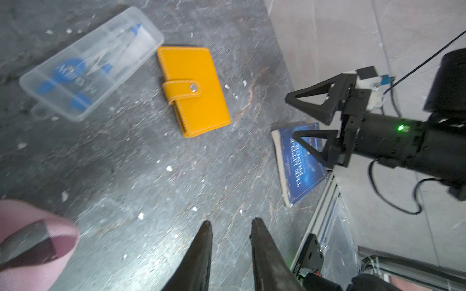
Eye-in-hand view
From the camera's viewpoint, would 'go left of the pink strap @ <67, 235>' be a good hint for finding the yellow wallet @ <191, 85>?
no
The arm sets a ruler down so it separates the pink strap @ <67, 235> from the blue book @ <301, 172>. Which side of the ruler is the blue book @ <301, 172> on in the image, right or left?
right
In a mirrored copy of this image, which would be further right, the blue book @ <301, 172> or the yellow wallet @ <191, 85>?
the yellow wallet
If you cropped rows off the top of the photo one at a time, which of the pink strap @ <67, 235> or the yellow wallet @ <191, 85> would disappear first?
the yellow wallet
